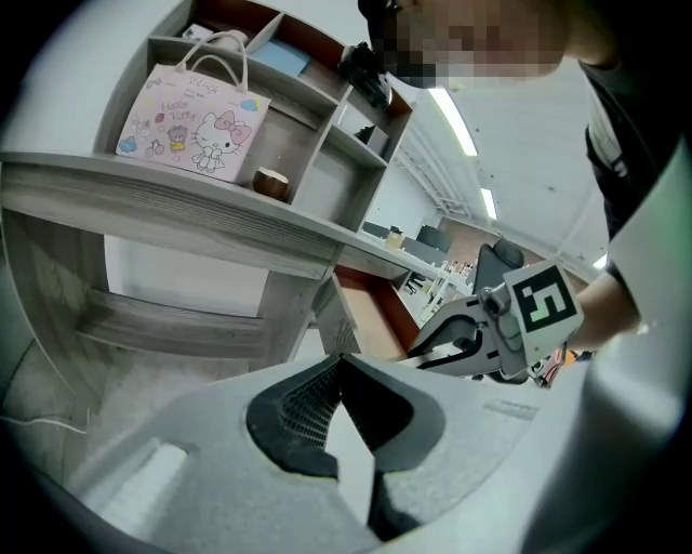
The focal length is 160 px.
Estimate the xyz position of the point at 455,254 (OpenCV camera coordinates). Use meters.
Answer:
(3.544, -0.606, 4.447)

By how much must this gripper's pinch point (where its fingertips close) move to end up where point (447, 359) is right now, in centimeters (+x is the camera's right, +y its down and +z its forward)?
(11.5, 4.7, 4.8)

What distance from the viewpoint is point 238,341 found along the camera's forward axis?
1.575 feet

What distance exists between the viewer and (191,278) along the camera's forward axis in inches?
18.64

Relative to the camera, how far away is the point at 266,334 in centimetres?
49.7

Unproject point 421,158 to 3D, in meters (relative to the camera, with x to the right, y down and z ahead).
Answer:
(1.824, -2.668, 3.064)

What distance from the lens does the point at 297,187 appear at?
1.378 feet

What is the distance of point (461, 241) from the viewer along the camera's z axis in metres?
4.37

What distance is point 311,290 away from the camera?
0.29 metres

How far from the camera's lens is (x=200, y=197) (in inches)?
5.02

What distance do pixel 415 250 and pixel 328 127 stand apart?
2516 mm

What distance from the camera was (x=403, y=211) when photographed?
4.26 metres

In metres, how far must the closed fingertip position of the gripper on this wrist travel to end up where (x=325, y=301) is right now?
0.17

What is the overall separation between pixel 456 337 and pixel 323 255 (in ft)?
0.73

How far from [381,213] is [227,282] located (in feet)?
13.15

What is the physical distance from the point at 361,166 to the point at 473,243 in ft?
17.21

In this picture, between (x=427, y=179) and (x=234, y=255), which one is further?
(x=427, y=179)

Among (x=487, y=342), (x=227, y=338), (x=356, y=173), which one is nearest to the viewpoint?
(x=487, y=342)

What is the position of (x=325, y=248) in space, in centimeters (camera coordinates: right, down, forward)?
(-2.4, -3.9, 23.8)

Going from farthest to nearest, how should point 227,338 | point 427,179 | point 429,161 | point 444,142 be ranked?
point 427,179 > point 429,161 > point 444,142 > point 227,338

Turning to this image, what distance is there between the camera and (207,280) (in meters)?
0.51

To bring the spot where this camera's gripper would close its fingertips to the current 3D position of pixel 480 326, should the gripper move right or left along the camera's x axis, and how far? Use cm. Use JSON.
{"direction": "right", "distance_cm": 15.2}

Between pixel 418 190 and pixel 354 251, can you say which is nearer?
pixel 354 251

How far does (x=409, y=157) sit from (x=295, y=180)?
163.82 inches

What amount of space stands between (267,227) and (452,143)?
3.60 metres

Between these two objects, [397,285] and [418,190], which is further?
[418,190]

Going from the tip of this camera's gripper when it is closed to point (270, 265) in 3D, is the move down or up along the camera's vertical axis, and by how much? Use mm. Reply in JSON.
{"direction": "up", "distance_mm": 65}
